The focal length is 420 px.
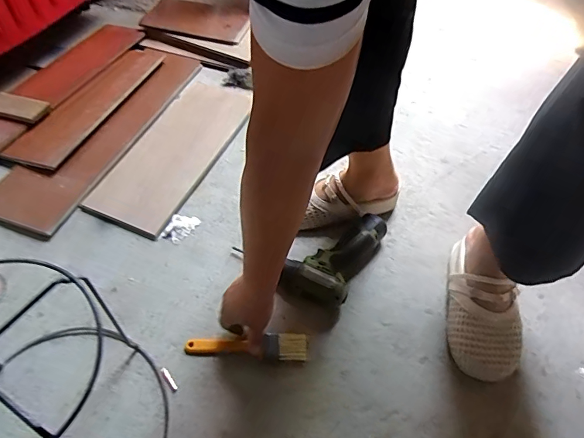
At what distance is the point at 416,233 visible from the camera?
0.777m

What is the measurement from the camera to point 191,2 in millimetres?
1229

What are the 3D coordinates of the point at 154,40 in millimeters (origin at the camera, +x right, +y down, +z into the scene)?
(-370, -481, 1116)

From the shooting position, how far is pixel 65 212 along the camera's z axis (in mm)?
752

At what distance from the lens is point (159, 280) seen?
69.8cm

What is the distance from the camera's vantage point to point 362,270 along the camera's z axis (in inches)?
28.41

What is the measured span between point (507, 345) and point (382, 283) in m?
0.199

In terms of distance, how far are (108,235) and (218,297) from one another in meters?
0.233

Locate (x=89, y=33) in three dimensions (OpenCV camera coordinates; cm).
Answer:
(-55.2, -50.6, 112.2)

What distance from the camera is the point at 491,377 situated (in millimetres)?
616

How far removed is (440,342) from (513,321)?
4.24 inches

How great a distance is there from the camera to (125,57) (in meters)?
1.069

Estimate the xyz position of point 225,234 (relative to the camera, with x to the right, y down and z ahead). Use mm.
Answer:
(-122, 28, 759)

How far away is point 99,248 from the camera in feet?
2.329

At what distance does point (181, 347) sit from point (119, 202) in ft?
1.053

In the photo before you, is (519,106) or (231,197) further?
(519,106)

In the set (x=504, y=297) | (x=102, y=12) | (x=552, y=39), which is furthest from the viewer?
(x=552, y=39)

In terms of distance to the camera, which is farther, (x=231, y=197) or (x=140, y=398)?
(x=231, y=197)

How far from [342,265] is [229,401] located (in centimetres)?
27.4

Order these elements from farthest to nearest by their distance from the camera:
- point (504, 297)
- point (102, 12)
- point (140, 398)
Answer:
1. point (102, 12)
2. point (504, 297)
3. point (140, 398)

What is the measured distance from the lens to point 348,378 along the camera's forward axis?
618 millimetres

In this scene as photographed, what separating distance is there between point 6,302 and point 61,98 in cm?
49.2

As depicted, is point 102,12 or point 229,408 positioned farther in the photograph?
point 102,12
